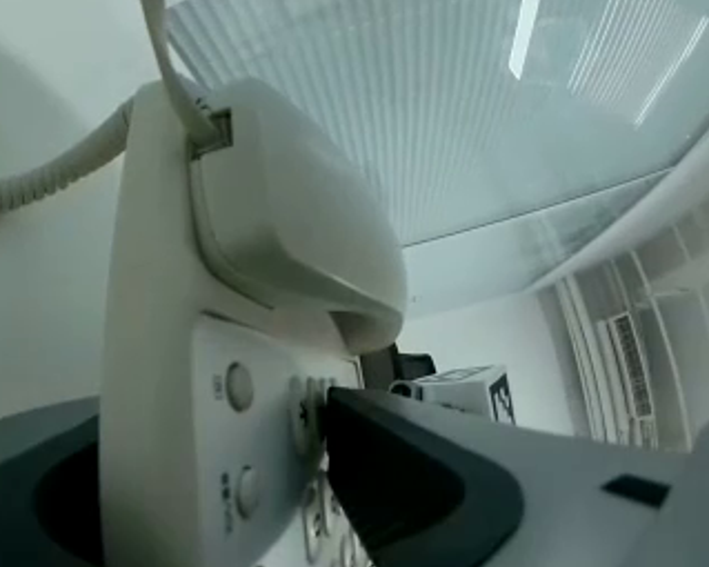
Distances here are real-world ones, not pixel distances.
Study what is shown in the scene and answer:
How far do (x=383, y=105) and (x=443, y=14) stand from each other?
7.31 inches

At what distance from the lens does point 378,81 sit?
49.5 cm

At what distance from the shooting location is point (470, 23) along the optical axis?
42.5 centimetres

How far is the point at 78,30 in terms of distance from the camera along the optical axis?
13.8cm

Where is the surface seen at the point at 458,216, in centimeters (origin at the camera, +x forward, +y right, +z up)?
(111.7, 34.8, 21.1)

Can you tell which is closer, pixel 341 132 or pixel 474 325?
pixel 341 132

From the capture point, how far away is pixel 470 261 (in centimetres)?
172.3

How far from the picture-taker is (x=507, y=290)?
3.305m

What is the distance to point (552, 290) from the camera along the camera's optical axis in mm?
3460

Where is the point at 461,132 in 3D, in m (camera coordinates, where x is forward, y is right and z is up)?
(0.687, 0.239, 0.311)

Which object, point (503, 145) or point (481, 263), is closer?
point (503, 145)

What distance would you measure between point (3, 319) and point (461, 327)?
3.492 metres

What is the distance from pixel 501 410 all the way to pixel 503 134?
2.217 ft

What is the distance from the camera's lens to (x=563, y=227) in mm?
1568

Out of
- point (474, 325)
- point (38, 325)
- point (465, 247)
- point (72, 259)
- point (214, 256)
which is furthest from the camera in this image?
point (474, 325)

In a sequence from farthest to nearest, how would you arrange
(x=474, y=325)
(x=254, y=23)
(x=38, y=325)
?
1. (x=474, y=325)
2. (x=254, y=23)
3. (x=38, y=325)

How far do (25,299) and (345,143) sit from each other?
24.12 inches

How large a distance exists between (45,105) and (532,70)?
73.1cm

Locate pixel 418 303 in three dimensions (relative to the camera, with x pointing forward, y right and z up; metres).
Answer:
(2.651, 0.491, -0.154)

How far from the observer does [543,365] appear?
337.9cm

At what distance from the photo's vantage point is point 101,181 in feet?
0.541

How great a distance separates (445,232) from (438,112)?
66.3cm

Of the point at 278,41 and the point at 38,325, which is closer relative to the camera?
the point at 38,325
